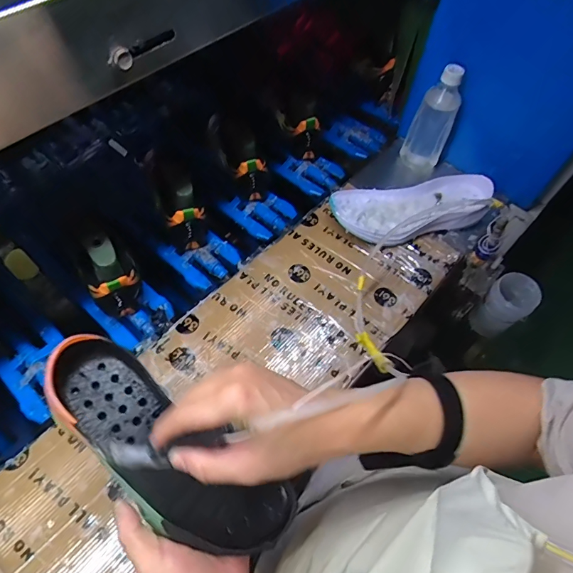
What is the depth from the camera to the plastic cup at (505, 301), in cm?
72.4
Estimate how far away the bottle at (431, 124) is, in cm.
69.1
